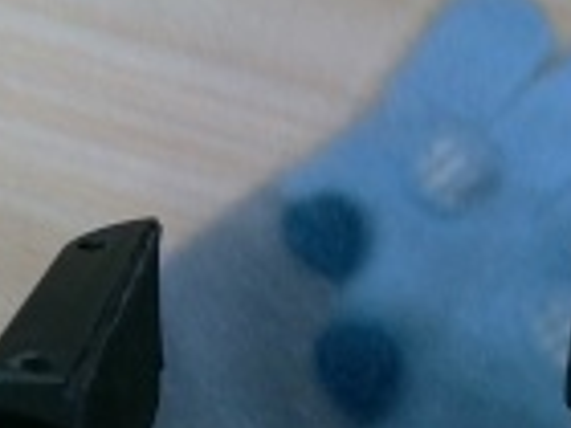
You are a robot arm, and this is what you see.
The distance between the lens and the spot at (389, 230) is 0.125 m.
Looking through the camera, the spot at (336, 287) is about 0.122 m away.
Measured from the camera, the farther of the spot at (104, 413) and the spot at (189, 295) is the spot at (189, 295).
For the spot at (230, 103) versus the spot at (511, 307), closer to the camera is the spot at (511, 307).
The picture puts the spot at (409, 275) at a depth of 0.123 m.
Measured point to point, the spot at (409, 275) and the spot at (336, 287) are 0.010 m apart.
In the real scene, the spot at (104, 413) and the spot at (189, 295) are separated by 0.046 m, point to point.
